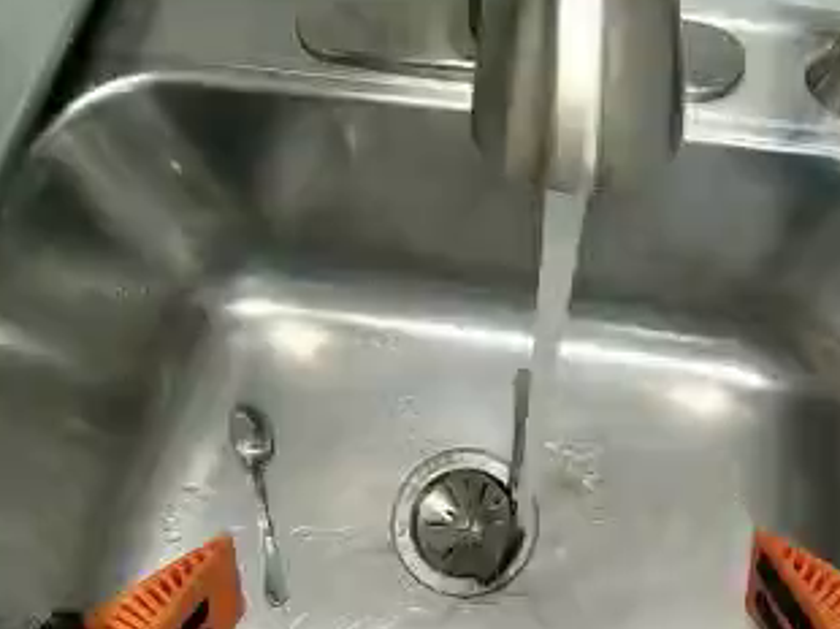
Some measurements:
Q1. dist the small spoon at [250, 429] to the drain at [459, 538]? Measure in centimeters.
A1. 18.8 cm.

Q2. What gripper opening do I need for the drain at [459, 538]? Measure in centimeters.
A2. 10.0 cm.

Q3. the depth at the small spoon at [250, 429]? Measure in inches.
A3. 20.4 in.

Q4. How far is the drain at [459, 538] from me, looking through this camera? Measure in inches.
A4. 20.2 in.

